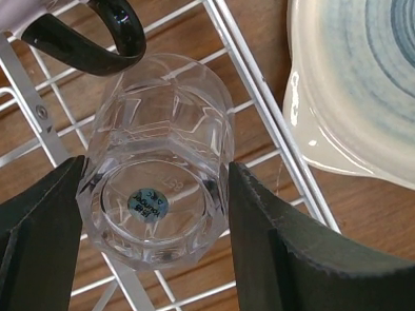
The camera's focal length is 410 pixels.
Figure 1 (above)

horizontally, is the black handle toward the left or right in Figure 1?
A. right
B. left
B. left
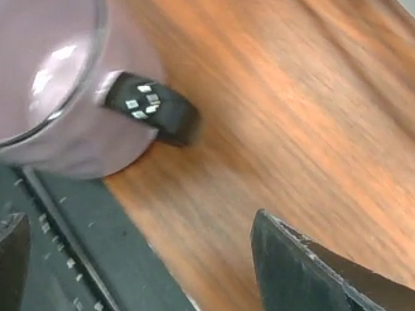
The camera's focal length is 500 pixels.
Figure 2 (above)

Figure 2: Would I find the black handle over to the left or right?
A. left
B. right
A. left
